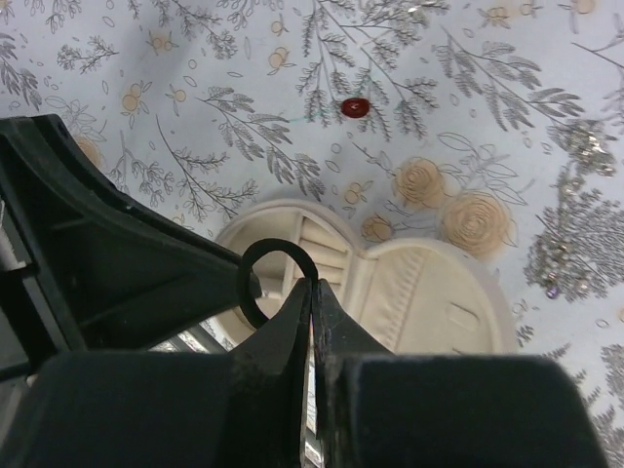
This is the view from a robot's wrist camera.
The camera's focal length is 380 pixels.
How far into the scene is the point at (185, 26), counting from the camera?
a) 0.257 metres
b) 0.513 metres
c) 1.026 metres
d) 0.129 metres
a
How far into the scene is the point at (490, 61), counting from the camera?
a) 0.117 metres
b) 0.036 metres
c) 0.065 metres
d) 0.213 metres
d
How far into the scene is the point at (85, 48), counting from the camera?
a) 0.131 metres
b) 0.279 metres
b
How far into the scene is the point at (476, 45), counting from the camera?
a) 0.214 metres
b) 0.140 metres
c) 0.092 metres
a
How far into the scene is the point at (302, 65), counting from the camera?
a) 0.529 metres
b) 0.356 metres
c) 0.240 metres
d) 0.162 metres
c
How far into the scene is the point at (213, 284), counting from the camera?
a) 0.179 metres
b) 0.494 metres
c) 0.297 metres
a
